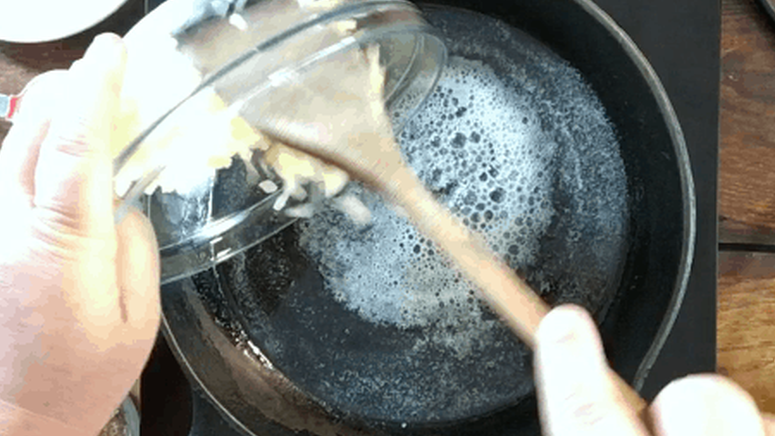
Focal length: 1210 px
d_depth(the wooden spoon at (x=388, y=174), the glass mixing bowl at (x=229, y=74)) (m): 0.082
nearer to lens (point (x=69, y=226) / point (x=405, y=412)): point (x=69, y=226)
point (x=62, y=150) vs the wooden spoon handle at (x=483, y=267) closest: point (x=62, y=150)
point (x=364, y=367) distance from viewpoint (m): 0.587
